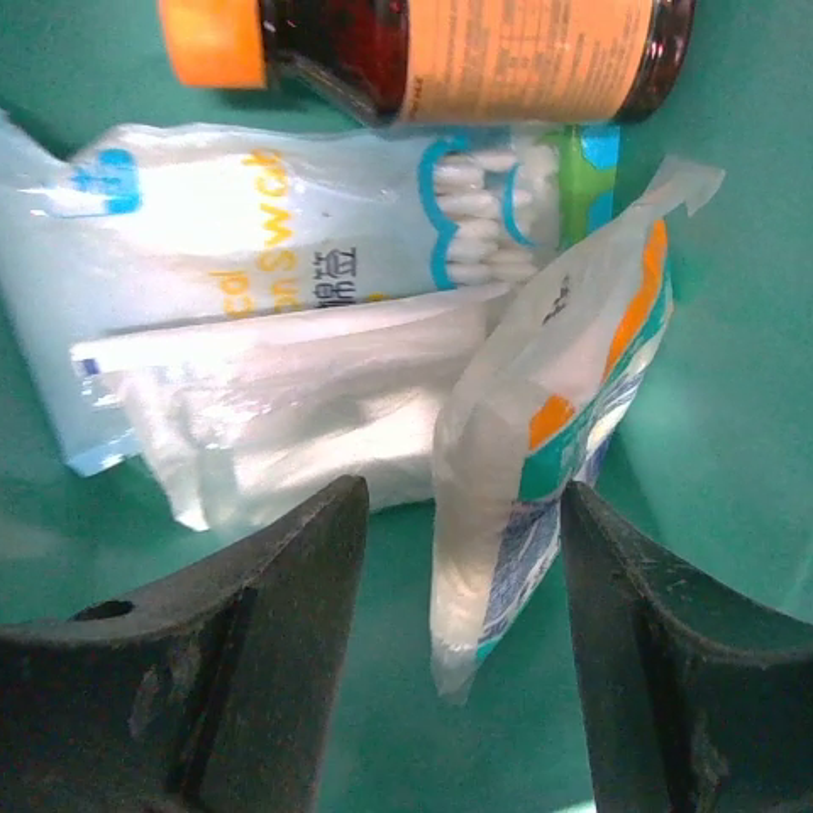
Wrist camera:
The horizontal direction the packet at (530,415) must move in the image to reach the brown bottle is left.
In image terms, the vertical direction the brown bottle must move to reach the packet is down.
